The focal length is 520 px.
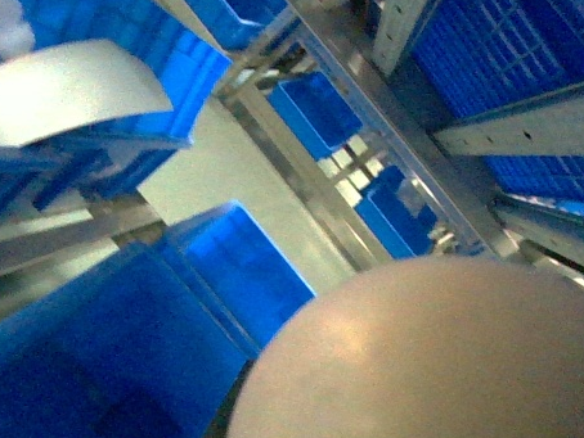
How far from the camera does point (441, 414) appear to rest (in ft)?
0.21

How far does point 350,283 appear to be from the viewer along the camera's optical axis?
8.7cm

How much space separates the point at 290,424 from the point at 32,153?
1.512ft

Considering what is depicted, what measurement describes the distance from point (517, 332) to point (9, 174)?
1.600ft

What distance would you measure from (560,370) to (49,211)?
0.69 m

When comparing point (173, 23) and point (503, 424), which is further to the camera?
point (173, 23)

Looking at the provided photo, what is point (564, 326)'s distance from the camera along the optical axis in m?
0.07

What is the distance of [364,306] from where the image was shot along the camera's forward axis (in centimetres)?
7.8

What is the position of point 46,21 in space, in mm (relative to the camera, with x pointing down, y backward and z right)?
(-224, -588, -277)

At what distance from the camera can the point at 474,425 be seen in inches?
2.47

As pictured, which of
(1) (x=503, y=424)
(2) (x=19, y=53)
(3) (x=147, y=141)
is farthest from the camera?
(3) (x=147, y=141)

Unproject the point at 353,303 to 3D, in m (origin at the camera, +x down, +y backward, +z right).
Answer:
(0.013, -0.079, 0.009)

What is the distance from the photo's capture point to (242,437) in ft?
0.25

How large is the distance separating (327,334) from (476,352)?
0.068ft

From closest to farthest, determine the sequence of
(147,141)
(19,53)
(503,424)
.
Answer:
(503,424) < (19,53) < (147,141)

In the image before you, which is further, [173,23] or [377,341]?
[173,23]

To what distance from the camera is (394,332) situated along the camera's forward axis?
0.07 m

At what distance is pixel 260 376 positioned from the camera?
8.1cm

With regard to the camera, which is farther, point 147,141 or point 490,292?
point 147,141

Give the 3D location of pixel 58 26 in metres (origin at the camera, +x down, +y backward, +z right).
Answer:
(-0.220, -0.593, -0.266)

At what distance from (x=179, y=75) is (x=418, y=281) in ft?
2.42

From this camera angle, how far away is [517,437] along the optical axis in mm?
62
